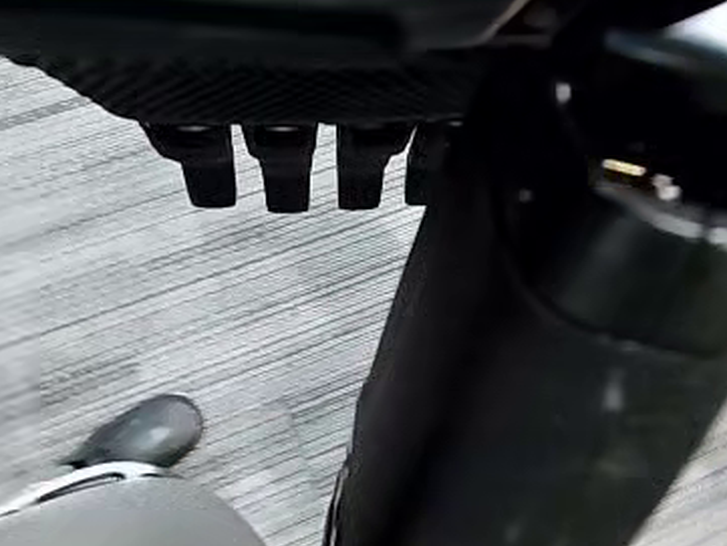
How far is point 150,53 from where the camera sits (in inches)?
2.33

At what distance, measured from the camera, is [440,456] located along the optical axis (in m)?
0.063

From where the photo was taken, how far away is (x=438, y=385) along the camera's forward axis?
0.200 ft

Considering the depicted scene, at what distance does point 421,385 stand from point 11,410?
1.974ft

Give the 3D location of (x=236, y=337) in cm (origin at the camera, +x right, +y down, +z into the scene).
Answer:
(-13.0, 6.5, 61.6)

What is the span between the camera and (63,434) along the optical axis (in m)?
0.559

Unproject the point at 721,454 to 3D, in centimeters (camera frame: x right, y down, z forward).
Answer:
(43.8, 22.3, 76.8)

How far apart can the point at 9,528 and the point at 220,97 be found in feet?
0.295

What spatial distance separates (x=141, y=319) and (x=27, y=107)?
0.760 ft

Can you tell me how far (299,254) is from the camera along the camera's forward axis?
64.5 cm

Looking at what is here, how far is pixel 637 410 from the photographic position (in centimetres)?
5.4

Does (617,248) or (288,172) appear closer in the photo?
(617,248)

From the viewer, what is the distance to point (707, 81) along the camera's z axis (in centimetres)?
5.3

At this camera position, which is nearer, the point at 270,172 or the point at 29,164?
the point at 270,172

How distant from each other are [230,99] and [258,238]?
0.563 m

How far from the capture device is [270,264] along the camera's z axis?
25.02 inches

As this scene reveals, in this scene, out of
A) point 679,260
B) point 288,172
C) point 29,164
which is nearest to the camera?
point 679,260

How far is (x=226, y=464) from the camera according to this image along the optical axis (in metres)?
0.597

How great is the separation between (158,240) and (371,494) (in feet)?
1.889

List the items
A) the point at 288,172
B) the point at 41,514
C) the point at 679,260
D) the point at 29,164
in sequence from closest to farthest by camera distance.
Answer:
the point at 679,260
the point at 41,514
the point at 288,172
the point at 29,164

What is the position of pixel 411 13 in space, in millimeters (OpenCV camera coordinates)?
(4, -21, 52)

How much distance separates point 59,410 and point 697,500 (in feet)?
2.401

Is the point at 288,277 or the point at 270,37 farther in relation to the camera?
the point at 288,277
